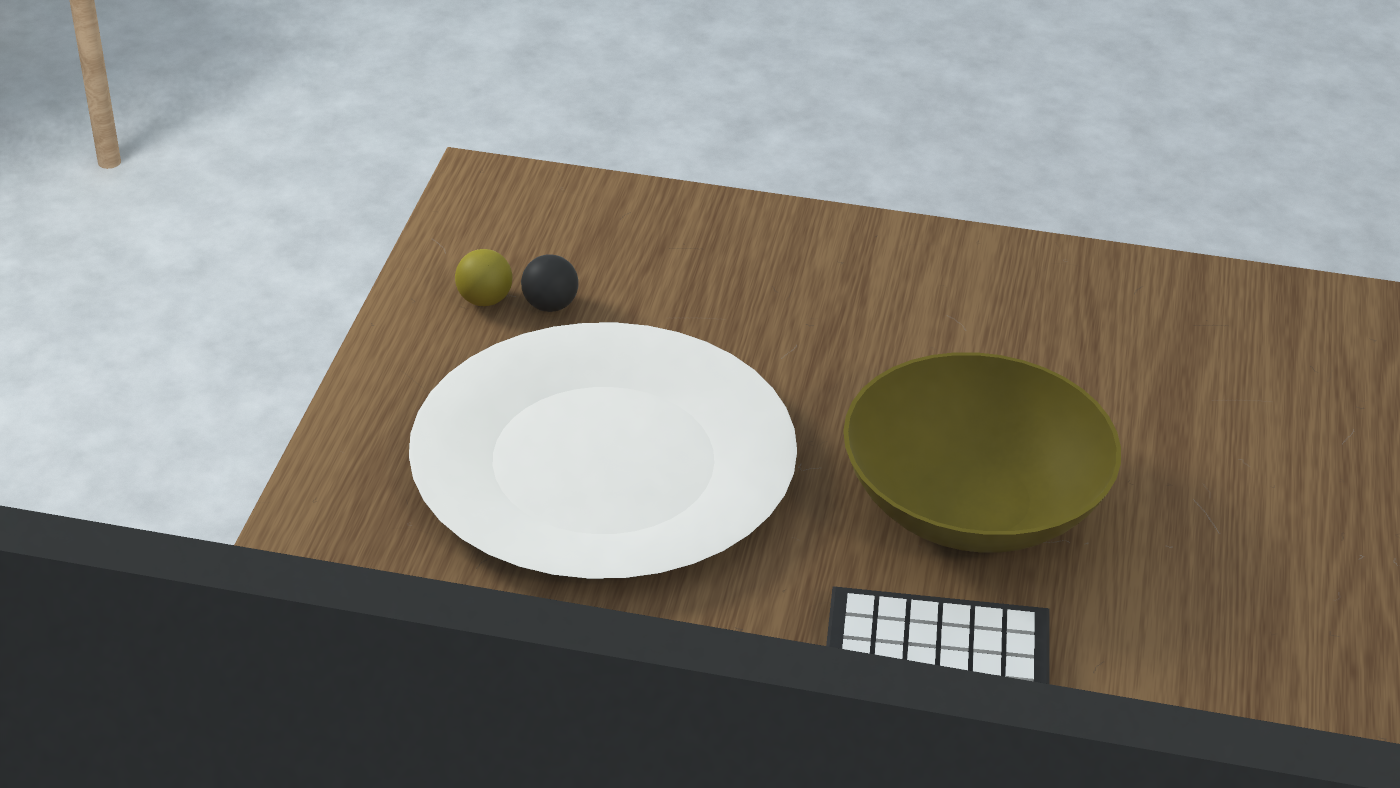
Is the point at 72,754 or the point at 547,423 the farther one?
the point at 547,423

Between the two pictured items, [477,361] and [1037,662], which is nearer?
[1037,662]

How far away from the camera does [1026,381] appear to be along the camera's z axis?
4.840 feet

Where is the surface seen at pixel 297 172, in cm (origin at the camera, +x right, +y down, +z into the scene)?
(-49.7, -27.3, 281.0)

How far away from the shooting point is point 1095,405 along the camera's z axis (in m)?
1.442

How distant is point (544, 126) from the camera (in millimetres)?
2902

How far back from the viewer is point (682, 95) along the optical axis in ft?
9.729

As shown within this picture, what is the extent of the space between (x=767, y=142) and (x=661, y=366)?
1397 millimetres

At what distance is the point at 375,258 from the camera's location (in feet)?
8.787

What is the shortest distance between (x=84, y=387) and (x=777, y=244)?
3.642 feet

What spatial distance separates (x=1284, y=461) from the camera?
1485 millimetres

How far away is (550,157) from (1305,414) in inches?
58.48

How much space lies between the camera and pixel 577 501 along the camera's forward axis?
143.2 centimetres

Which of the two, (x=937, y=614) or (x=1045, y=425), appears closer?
(x=937, y=614)

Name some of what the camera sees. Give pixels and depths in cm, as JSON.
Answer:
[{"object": "plate", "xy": [602, 450], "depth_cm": 147.0}]

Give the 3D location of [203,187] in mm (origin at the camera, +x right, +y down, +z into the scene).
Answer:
(-606, -252, 2780)

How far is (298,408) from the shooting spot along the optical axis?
8.095 ft

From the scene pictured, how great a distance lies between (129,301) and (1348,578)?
1612mm
